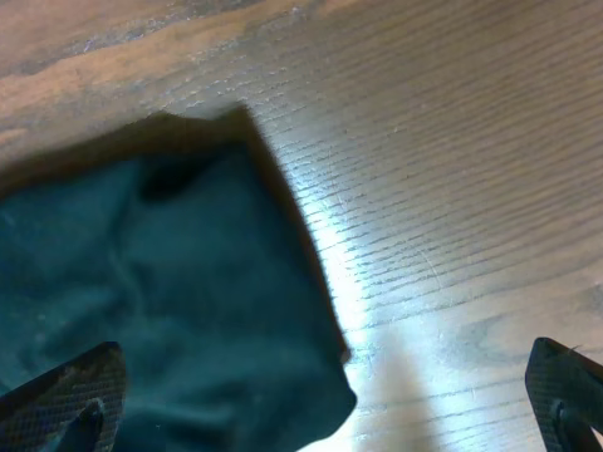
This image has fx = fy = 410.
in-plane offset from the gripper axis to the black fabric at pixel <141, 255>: Left: 88 millimeters, then down: 24 millimeters.
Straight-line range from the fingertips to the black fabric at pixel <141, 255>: 135 millimeters.
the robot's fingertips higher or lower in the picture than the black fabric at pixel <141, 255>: Lower.
